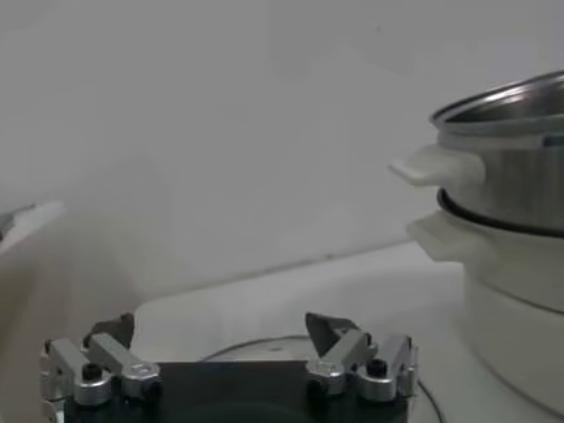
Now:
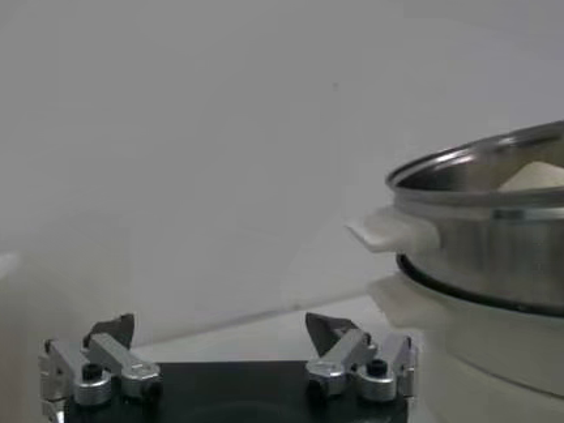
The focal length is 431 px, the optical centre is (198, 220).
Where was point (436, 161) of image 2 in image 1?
[486, 100]
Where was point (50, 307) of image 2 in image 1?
[92, 254]
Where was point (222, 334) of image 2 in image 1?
[258, 281]
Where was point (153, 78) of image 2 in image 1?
[190, 26]
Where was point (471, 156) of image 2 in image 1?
[524, 94]
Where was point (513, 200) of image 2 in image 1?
out of view
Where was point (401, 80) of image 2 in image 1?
[449, 20]
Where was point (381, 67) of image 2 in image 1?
[428, 7]
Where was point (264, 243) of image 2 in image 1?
[300, 192]
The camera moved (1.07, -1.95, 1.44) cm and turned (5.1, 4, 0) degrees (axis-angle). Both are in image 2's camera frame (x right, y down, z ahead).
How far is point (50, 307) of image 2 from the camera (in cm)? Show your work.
In image 1: (92, 254)
Lens distortion: small
Without the rotation = (92, 254) rotated by (-5.1, -4, 0) degrees = (58, 294)
Parallax in y = 294 − 307 = -13 px
Pixels from centre = 294 − 220 = 74 px
Depth = (focal length × move down − pixels from centre × move ahead) ÷ parallax = (431 × (-1.95) − 74 × 1.44) ÷ (-13) = (-840.45 − 106.56) ÷ (-13) = -947.01 ÷ (-13) = 72.8 cm
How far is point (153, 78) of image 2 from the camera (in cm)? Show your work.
In image 1: (190, 26)
Lens distortion: small
Without the rotation = (190, 26) rotated by (-5.1, -4, 0) degrees = (161, 70)
Parallax in x = 161 − 153 = 8 px, too small to triangulate
Depth ≈ 64.6 cm
